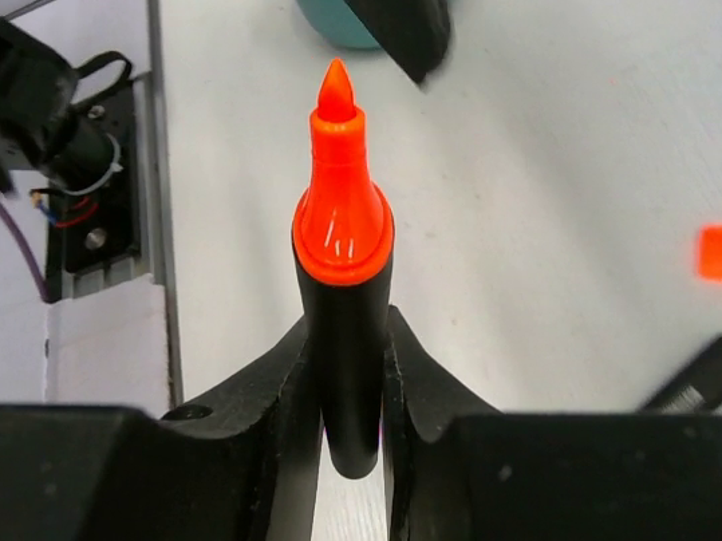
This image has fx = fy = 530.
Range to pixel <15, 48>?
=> Approx. 37.2 centimetres.
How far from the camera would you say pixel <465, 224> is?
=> Approx. 37.0 centimetres.
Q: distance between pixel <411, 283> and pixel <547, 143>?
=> Approx. 14.3 centimetres.
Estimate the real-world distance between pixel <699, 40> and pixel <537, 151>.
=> Approx. 14.7 centimetres.
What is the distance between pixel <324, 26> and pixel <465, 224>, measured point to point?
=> Approx. 20.8 centimetres.
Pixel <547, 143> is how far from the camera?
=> Approx. 37.6 centimetres.
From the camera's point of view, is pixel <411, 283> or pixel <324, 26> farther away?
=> Pixel <324, 26>.
